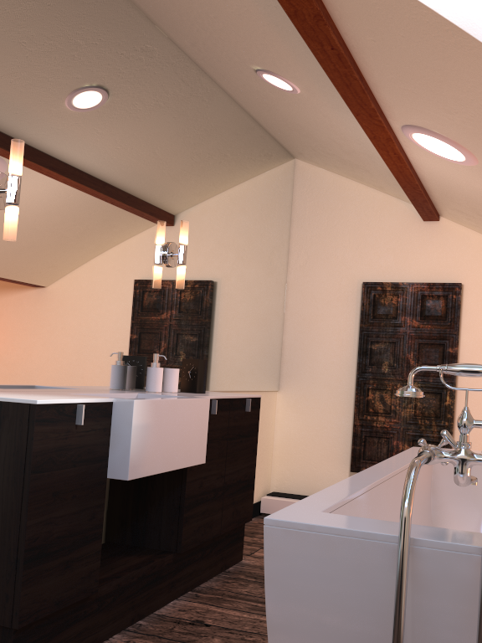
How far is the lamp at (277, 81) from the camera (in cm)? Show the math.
Edges: (256, 69), (299, 92)
True size: about 22.2 cm
Apparent size = sqrt((299 - 256)^2 + (92 - 69)^2) = 49 px
Focal length: about 740 px
Distance from the camera = focal length * true size / apparent size = 740 * 22.2 / 49 = 335.3 cm
